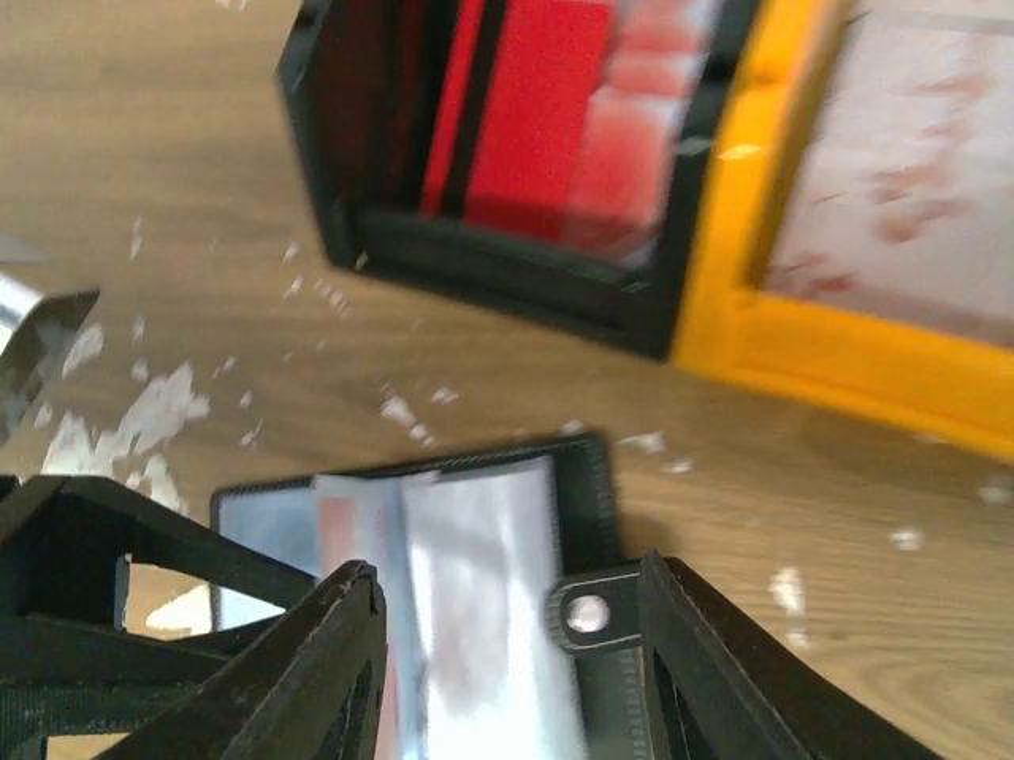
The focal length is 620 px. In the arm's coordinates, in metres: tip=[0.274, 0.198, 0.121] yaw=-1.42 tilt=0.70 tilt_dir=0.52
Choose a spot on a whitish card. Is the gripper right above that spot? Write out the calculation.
Whitish card: at (935, 174)
Where the gripper would land: (612, 546)
Gap right in the picture ≈ 0.097 m
Gap up in the picture ≈ 0.103 m
Picture right, in the arm's axes = (cos(yaw), sin(yaw)) = (cos(-1.42), sin(-1.42)) = (0.150, -0.989)
Picture up, in the arm's axes = (-sin(yaw), cos(yaw)) = (0.989, 0.150)
Move = gap right × picture right + gap up × picture up = 0.097 × (0.150, -0.989) + 0.103 × (0.989, 0.150) = (0.116, -0.080) m
Target = tip + move = (0.274, 0.198) + (0.116, -0.080) = (0.390, 0.118) m
Length of the move = √(0.116² + (-0.080)²) = 0.141 m
Lined up (within 0.02 m)? 0.141 ≥ 0.02, so no
